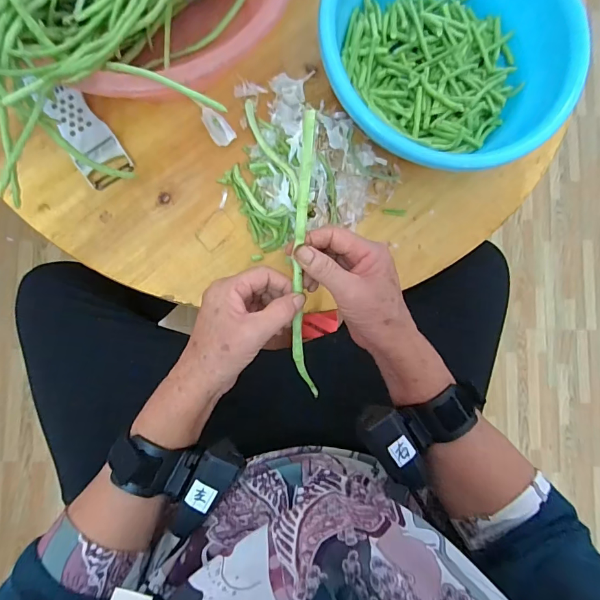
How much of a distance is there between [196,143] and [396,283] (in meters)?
0.307

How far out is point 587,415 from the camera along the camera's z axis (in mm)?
993

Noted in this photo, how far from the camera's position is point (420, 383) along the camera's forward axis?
316 mm

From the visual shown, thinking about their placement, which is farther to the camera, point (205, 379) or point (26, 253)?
point (26, 253)

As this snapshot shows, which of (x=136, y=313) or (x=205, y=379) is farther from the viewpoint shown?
(x=136, y=313)

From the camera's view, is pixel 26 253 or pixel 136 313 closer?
pixel 136 313

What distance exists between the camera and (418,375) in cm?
31.4

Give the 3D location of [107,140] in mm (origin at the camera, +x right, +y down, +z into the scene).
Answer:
(-226, -188, 445)

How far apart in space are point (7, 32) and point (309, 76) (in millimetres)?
310

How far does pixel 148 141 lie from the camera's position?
1.508ft

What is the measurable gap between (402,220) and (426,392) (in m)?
0.247

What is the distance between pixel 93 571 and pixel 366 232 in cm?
40.7

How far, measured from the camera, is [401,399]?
1.115 feet

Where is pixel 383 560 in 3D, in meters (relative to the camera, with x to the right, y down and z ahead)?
(0.047, 0.148, 0.233)

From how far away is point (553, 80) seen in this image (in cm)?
42.5

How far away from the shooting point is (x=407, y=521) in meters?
0.302

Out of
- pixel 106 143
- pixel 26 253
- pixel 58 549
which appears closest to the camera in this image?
pixel 58 549

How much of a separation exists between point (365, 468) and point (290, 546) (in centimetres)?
12.0

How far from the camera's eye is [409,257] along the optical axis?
0.492 m

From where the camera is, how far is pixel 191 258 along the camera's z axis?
464mm

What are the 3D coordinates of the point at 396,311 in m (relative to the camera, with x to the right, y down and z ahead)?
(0.075, 0.007, 0.304)

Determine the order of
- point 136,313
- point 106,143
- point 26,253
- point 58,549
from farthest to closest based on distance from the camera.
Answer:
1. point 26,253
2. point 136,313
3. point 106,143
4. point 58,549
